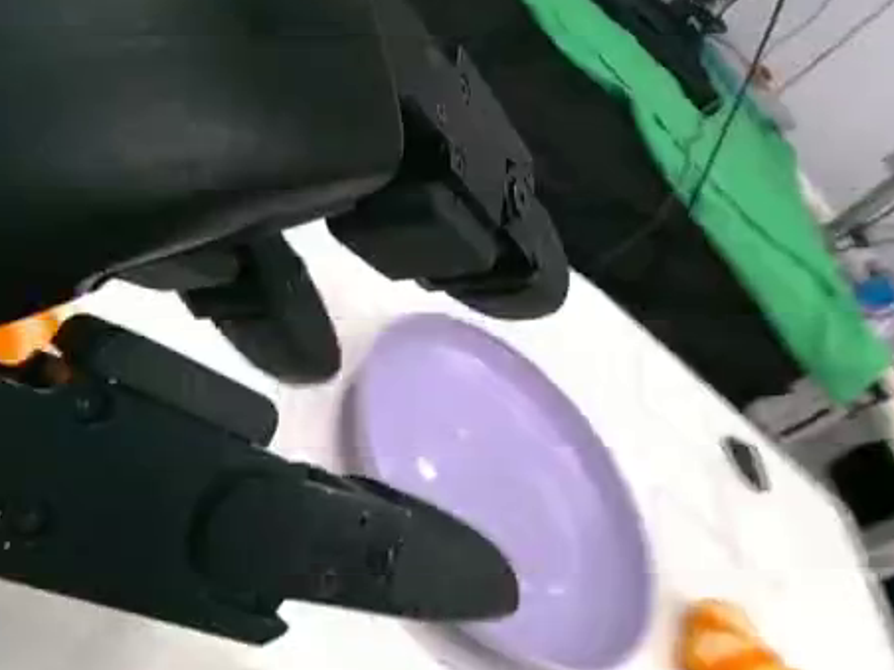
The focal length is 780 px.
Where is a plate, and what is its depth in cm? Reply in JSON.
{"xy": [499, 483], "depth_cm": 41.6}
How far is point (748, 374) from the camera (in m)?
0.91
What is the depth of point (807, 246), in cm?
97.0
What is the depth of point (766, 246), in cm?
84.2
